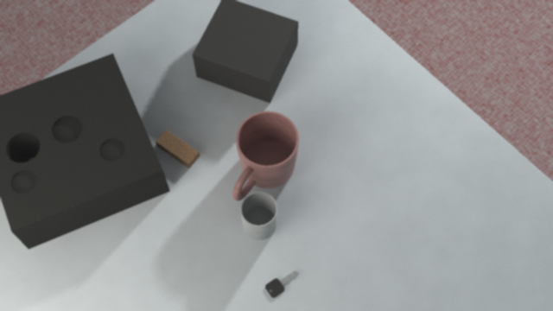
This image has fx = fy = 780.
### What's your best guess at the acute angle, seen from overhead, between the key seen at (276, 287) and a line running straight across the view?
34 degrees

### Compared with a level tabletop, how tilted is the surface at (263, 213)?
0 degrees

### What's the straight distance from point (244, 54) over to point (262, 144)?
0.12 meters

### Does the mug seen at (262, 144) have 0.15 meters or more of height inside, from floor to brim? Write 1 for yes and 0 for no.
0

